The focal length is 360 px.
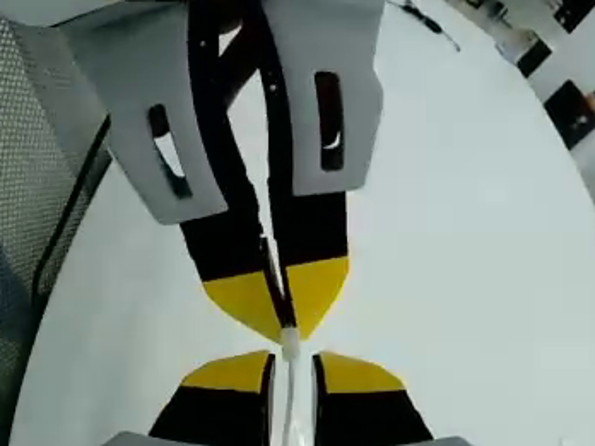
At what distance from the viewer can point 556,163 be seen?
2.756ft

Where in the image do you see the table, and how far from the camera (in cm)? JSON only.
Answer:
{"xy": [477, 253], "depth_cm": 41.4}

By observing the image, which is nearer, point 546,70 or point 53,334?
point 53,334

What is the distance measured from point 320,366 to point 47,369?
17.5cm

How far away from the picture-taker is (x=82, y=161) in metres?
0.242

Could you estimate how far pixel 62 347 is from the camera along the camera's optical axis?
0.177 metres

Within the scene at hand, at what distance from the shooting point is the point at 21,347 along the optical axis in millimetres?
181

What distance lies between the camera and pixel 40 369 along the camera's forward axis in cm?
16.3

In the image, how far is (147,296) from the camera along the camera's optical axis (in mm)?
221

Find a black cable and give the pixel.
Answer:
[57,233]

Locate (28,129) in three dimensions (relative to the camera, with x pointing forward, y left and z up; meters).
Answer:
(0.182, 0.177, 0.055)

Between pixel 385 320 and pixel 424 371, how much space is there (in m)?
0.063

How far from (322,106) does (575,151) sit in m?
2.625

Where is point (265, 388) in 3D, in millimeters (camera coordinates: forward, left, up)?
(87, 8, -44)

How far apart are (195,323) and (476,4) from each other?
6189 millimetres

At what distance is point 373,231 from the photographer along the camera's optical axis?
346 millimetres

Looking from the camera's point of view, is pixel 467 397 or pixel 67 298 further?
pixel 467 397

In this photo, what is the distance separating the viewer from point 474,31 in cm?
121.6
